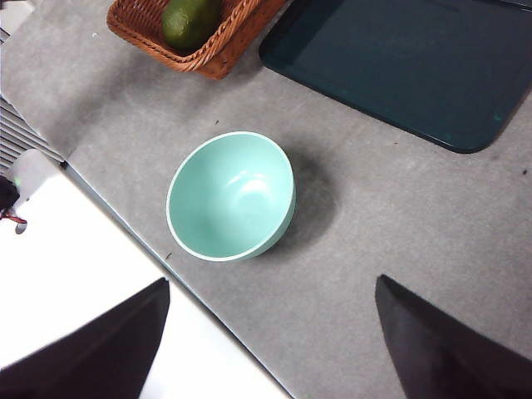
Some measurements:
- Were the avocado seen at (189, 20) dragged directly toward the gripper, would it drift left or right in this view?
= right
- Panning which way, left or right, would be a mistake if you want the flat dark tray seen at (399, 66) centred in the shot?
= left
- If the image were flipped top to bottom before planning, on which side, left or right, would the flat dark tray seen at (399, 66) appear?
= right
